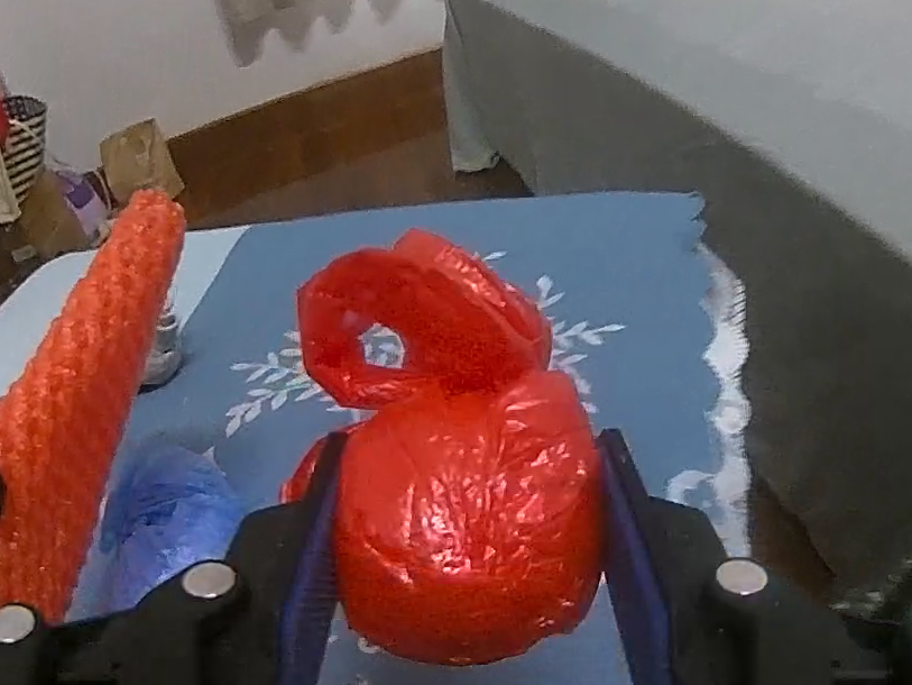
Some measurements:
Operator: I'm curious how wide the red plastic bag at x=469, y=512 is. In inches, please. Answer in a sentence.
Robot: The true width of the red plastic bag at x=469, y=512 is 1.6 inches.
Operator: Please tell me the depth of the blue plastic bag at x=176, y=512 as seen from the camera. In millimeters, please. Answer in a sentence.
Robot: Looking through the camera, the blue plastic bag at x=176, y=512 is about 252 millimeters away.
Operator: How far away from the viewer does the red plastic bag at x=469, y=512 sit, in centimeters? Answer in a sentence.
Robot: Looking through the camera, the red plastic bag at x=469, y=512 is about 9.6 centimeters away.
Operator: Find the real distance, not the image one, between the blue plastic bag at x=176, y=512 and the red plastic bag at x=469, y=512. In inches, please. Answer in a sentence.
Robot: The distance separating the blue plastic bag at x=176, y=512 and the red plastic bag at x=469, y=512 is roughly 8.2 inches.
